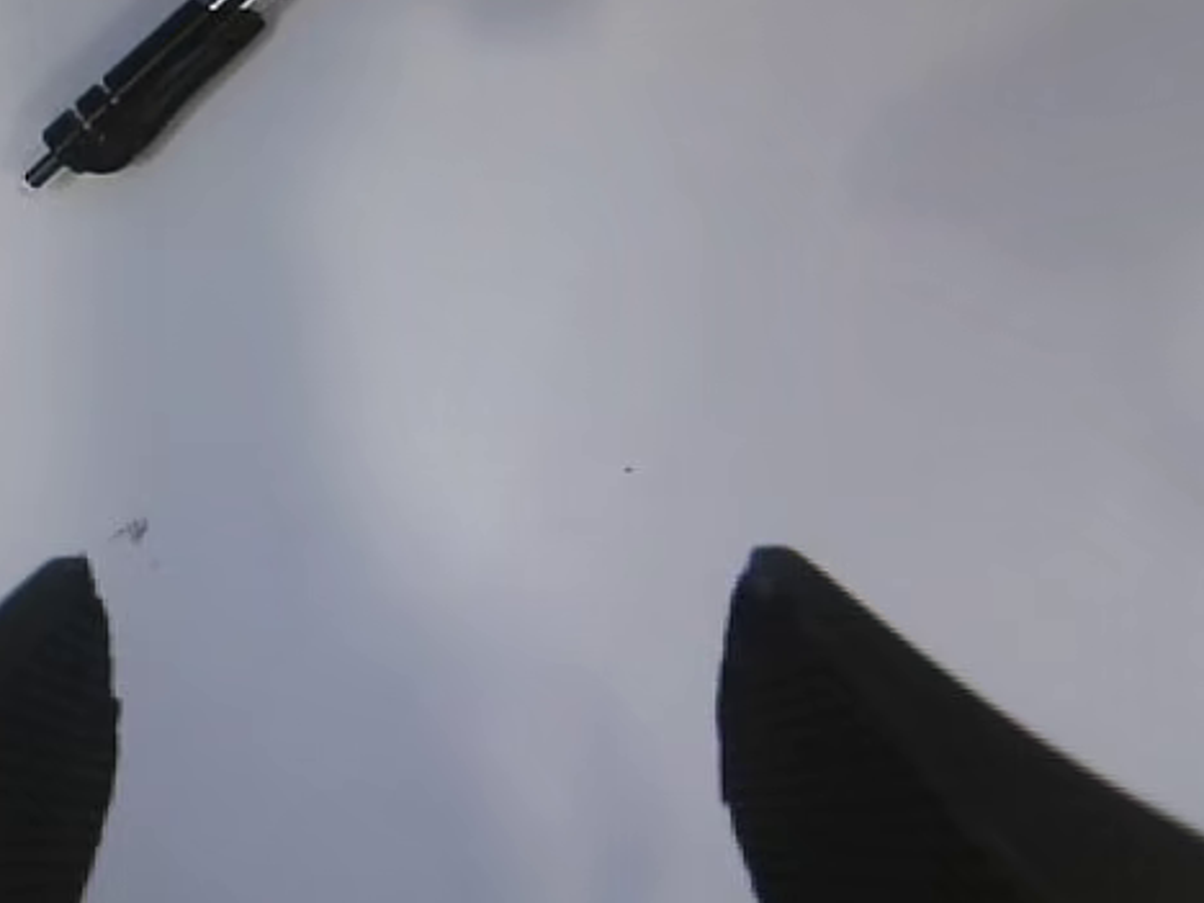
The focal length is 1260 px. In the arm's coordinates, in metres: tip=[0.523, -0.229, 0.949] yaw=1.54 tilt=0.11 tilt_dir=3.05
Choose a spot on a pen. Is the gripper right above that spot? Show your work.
Pen: pixel (145, 91)
Spot straight below the gripper: (391, 214)
Error right in the picture: about -0.049 m
Error up in the picture: about 0.028 m
Picture right, in the arm's axes = (cos(yaw), sin(yaw)) = (cos(1.54), sin(1.54)) = (0.031, 1.000)
Picture up, in the arm's axes = (-sin(yaw), cos(yaw)) = (-1.000, 0.031)
Move = error right * picture right + error up * picture up = -0.049 * (0.031, 1.000) + 0.028 * (-1.000, 0.031) = (-0.030, -0.048) m
New position = tip + move = (0.523, -0.229) + (-0.030, -0.048) = (0.493, -0.277) m
Length of the move = sqrt((-0.030)^2 + (-0.048)^2) = 0.057 m
Lined up (within 0.02 m)? 0.057 >= 0.02, so no
